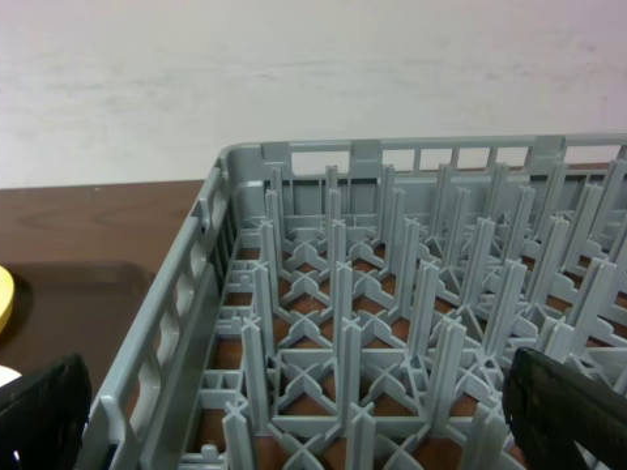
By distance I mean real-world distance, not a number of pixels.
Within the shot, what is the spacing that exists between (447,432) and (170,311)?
0.592ft

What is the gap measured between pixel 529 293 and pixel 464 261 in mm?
64

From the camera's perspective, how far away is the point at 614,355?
12.17 inches

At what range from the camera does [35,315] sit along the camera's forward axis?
35.8 cm

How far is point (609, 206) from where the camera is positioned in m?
0.430

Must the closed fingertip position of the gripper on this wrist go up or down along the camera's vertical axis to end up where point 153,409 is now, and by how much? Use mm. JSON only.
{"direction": "down", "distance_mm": 53}

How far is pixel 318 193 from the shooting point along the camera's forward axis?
0.471 m

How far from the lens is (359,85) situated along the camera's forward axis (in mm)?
559

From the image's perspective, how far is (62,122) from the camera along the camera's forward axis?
549 mm

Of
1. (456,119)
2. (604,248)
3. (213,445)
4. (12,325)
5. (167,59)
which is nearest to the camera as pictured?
(213,445)

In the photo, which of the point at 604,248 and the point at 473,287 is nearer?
the point at 473,287

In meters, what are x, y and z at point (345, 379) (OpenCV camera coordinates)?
(0.017, 0.078, 0.232)

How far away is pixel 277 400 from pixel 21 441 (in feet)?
0.703

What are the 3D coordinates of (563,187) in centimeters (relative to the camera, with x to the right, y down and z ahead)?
(26.9, -5.1, 46.9)

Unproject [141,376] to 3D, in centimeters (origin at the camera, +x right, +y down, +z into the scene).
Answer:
(-8.6, 7.1, 20.8)

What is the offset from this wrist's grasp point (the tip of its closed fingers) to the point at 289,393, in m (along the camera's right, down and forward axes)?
(-0.010, 0.068, 0.179)

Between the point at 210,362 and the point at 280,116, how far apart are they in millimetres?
367

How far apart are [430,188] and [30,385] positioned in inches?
17.03

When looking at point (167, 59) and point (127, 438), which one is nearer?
point (127, 438)

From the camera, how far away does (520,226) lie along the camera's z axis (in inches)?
14.89

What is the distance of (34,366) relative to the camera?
0.309m

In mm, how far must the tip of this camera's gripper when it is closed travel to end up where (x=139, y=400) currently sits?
146

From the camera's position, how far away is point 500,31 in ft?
1.784

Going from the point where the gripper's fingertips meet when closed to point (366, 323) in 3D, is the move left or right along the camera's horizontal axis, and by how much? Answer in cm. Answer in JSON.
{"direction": "right", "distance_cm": 4.5}

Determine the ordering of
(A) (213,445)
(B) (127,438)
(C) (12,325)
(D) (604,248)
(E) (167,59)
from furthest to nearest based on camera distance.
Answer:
(E) (167,59) > (D) (604,248) > (C) (12,325) > (A) (213,445) > (B) (127,438)

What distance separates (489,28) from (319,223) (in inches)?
13.16

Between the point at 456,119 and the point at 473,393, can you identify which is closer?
the point at 473,393
